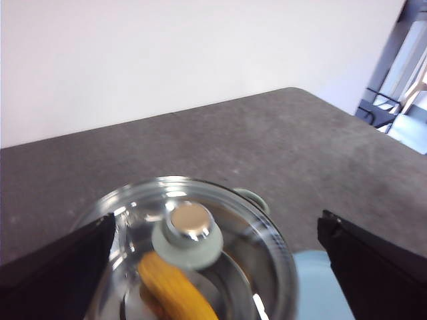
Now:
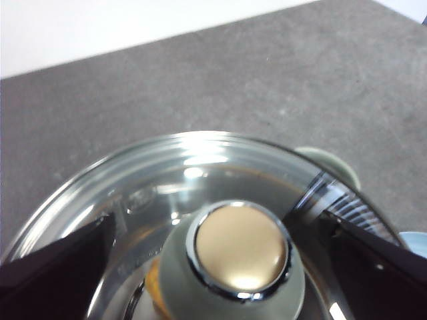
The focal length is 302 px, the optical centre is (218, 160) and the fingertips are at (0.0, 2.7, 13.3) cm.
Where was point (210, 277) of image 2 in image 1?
[177, 231]
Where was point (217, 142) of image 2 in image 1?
[185, 183]
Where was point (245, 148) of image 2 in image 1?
[202, 187]
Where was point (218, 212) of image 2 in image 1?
[181, 208]
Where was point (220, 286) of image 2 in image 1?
[182, 233]
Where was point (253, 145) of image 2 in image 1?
[207, 185]
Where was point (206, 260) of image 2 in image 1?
[176, 225]
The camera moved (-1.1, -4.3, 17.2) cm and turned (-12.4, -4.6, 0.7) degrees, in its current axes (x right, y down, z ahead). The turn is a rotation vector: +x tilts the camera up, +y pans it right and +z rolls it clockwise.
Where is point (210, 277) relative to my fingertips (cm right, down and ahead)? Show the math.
Match in image 1: (177, 231)
Lens distortion: small
With the camera's turn undone = (177, 231) rotated by (12.4, 4.6, -0.7) degrees = (203, 164)
Parallax in y = 164 − 277 = -113 px
Pixels from centre = 164 − 160 = 4 px
Depth = (focal length × move down − pixels from centre × move ahead) ÷ parallax = (302 × (-4.3) − 4 × 17.2) ÷ (-113) = (-1298.6 − 68.8) ÷ (-113) = -1367.4 ÷ (-113) = 12.1 cm
Right of the camera = (x − centre x) × depth ÷ focal length = (210 − 218) × 12.1 ÷ 302 = -0.3 cm
Down from the camera = (y − centre y) × depth ÷ focal length = (277 − 160) × 12.1 ÷ 302 = 4.7 cm
Offset = (right, down, depth) − fingertips = (-0.3, 4.7, 12.1) − (0.0, 2.7, 13.3) = (-0.3, 2.0, -1.2) cm
Between the fingers? maybe
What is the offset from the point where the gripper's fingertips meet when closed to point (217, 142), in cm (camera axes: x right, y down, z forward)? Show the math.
Match in image 1: (185, 183)
Lens distortion: small
With the camera's turn undone = (185, 183) rotated by (12.4, 4.6, -0.7) degrees = (209, 118)
Parallax in y = 118 − 142 = -24 px
Pixels from centre = 118 − 160 = -42 px
Depth = (focal length × move down − pixels from centre × move ahead) ÷ parallax = (302 × (-4.3) − (-42) × 17.2) ÷ (-24) = (-1298.6 − (-722.4)) ÷ (-24) = -576.2 ÷ (-24) = 24.0 cm
Right of the camera = (x − centre x) × depth ÷ focal length = (217 − 218) × 24.0 ÷ 302 = -0.1 cm
Down from the camera = (y − centre y) × depth ÷ focal length = (142 − 160) × 24.0 ÷ 302 = -1.4 cm
Offset = (right, down, depth) − fingertips = (-0.1, -1.4, 24.0) − (0.0, 2.7, 13.3) = (-0.1, -4.1, 10.7) cm
Between the fingers? no
